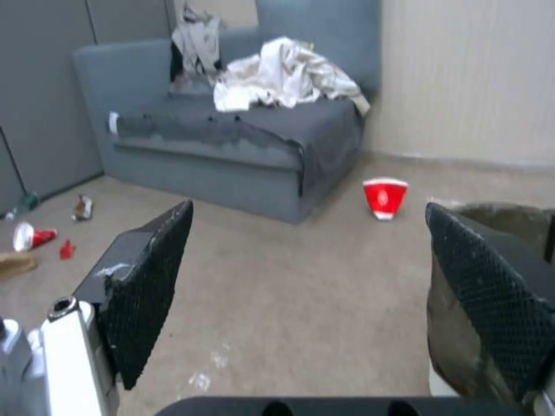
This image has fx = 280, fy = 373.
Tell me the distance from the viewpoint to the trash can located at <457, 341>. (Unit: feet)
1.4 ft
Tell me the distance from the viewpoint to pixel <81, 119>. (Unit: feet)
5.2 ft
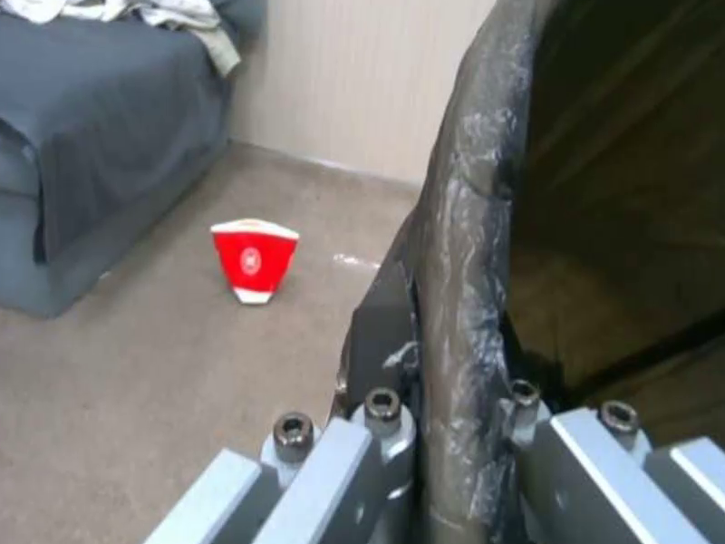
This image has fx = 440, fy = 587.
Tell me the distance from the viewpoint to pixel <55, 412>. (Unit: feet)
1.9 ft
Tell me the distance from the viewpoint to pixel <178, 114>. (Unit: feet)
2.9 ft
